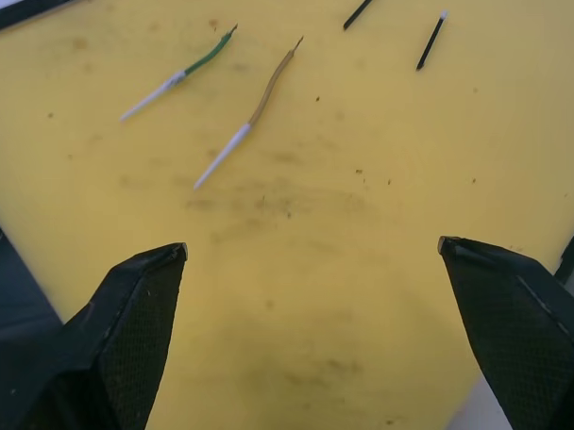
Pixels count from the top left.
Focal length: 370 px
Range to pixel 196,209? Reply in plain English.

In camera coordinates, pixel 196,209 has a depth of 17.2 centimetres.

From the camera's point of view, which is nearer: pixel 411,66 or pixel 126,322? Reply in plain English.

Measured from the camera, the closer of pixel 411,66 and pixel 126,322 is pixel 126,322.

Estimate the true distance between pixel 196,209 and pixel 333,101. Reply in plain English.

distance from pixel 196,209 to pixel 333,101 is roughly 9.6 centimetres

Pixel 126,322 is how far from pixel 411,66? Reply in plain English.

The actual distance between pixel 411,66 and pixel 126,322 is close to 21.2 centimetres.

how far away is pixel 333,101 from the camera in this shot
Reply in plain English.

The distance from the camera to pixel 333,101 is 20.3 centimetres.

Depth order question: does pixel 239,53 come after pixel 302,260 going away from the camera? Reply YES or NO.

YES

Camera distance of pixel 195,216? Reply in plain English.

Pixel 195,216 sits 17.1 centimetres from the camera.

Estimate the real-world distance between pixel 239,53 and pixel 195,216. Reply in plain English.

In the real scene, pixel 239,53 and pixel 195,216 are separated by 10.6 centimetres, point to point.

